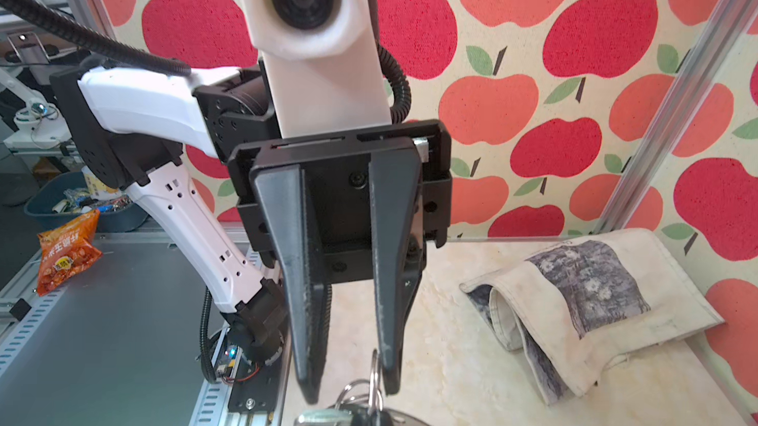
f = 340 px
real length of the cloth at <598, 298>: 13.7 in
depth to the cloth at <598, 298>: 23.5 in
